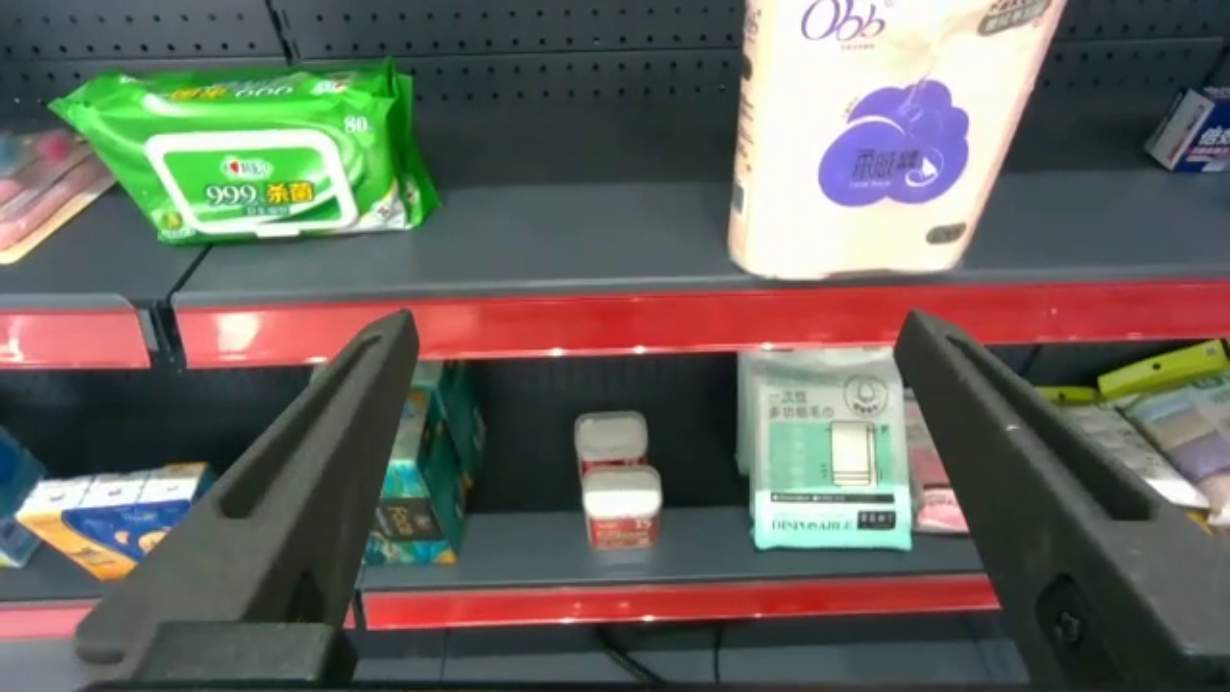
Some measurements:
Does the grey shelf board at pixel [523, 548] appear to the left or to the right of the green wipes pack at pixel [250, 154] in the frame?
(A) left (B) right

B

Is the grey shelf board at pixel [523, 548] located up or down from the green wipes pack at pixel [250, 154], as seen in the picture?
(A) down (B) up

A

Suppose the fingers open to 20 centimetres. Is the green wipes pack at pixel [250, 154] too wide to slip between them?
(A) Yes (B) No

B

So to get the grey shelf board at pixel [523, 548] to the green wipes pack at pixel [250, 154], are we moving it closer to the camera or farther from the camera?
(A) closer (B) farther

A

